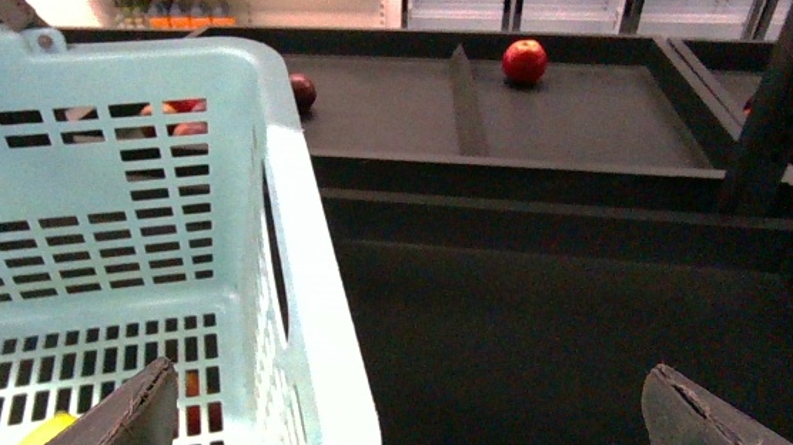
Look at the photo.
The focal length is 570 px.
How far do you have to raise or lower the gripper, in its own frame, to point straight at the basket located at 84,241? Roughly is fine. 11 cm down.
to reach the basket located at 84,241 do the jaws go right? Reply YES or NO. NO
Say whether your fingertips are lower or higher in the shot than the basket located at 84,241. Lower.
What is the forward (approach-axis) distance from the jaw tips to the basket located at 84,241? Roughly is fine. 26 cm forward.
